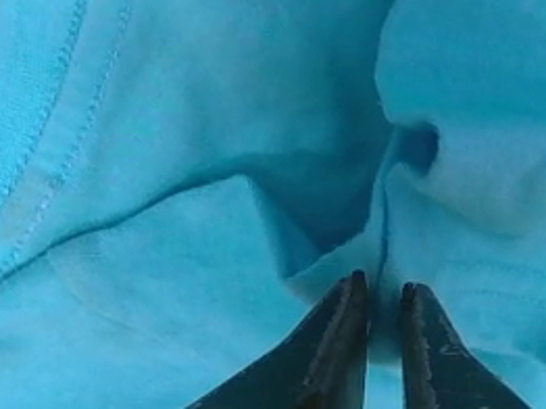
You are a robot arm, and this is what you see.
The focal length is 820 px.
**Question:** the depth at point [144, 92] in m? Format: JSON
**Answer:** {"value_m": 0.165}

**Question:** Which is nearest the camera out of point [55, 401] and point [94, 157]? Format: JSON
**Answer:** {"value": "point [94, 157]"}

**Question:** What's the distance from my viewpoint to point [486, 23] in m? Format: JSON
**Answer:** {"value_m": 0.158}

**Question:** Along the viewing direction, how far away is point [542, 330] in m? Format: JSON
**Answer:** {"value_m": 0.171}

**Question:** Range to point [105, 234] in m? Format: JSON
**Answer:** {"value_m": 0.178}

